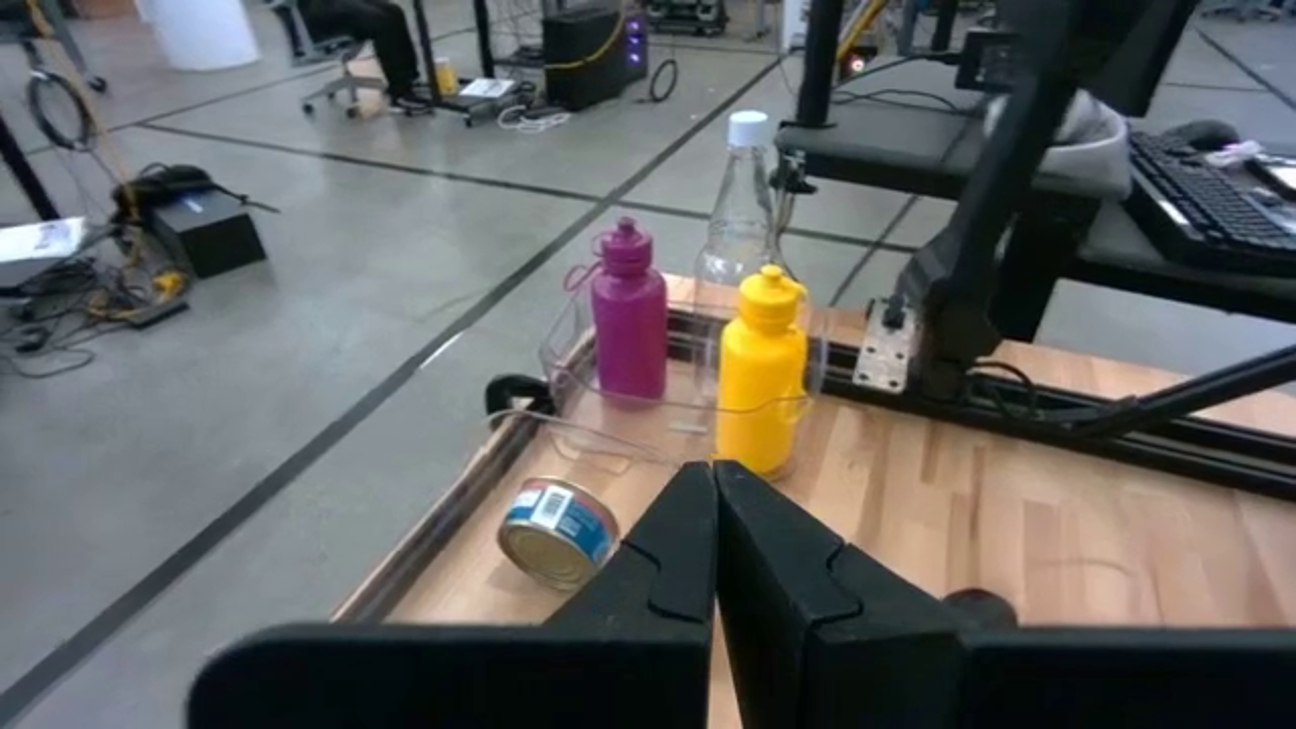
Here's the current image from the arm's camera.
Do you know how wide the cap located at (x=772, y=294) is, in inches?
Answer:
1.9 inches
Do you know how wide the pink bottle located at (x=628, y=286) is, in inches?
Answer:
2.8 inches
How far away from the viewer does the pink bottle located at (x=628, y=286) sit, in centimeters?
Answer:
Approximately 61.1 centimeters.
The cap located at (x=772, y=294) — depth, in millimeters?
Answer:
Roughly 514 millimeters from the viewpoint.
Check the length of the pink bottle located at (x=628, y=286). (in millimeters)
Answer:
Around 175 millimeters, longest side.
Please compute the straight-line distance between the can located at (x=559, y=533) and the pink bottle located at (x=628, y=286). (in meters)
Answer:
My estimate is 0.249 meters.
